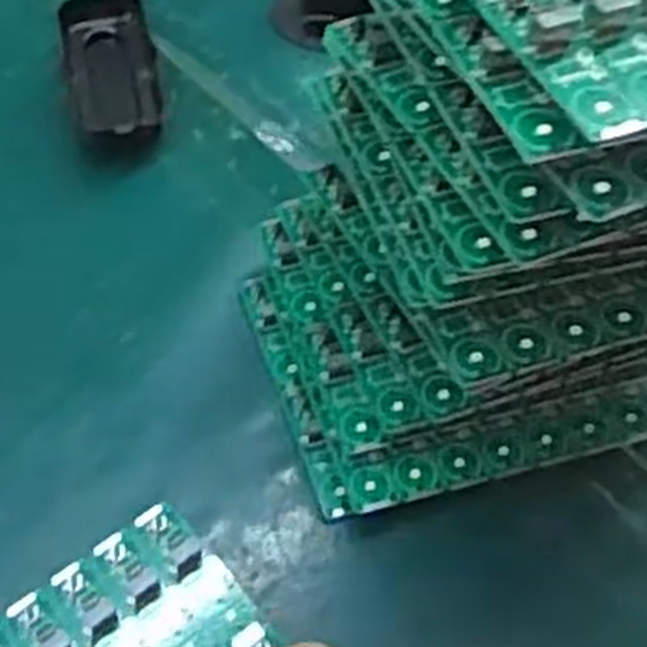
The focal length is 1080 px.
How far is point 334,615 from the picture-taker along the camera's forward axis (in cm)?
48.7

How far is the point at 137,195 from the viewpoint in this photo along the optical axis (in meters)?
0.587

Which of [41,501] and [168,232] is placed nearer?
[41,501]

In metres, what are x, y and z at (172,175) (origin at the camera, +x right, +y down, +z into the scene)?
(-0.084, -0.082, 0.597)

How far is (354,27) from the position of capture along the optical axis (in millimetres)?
430

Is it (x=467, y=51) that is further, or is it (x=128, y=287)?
(x=128, y=287)

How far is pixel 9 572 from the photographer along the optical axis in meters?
0.462

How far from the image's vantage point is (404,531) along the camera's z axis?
0.502 meters

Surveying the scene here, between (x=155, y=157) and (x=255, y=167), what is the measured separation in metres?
0.056

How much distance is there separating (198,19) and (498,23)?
351 mm

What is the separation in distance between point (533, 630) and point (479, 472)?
7.5 cm

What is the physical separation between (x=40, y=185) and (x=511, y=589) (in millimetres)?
320

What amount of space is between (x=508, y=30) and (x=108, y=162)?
0.299 metres

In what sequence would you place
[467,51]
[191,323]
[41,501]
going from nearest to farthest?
[467,51] → [41,501] → [191,323]

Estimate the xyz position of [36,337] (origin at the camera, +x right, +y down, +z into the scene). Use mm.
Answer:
(-144, 7, 530)

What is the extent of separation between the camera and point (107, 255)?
561 mm

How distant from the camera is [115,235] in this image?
569mm

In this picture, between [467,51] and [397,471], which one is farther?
[397,471]

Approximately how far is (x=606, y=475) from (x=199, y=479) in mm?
187

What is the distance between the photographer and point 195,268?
562 millimetres

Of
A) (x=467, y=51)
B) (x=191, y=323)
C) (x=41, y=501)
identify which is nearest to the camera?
(x=467, y=51)

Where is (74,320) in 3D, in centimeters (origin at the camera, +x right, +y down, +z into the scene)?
(-12.6, -0.2, 53.7)

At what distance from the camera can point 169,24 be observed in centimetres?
66.5
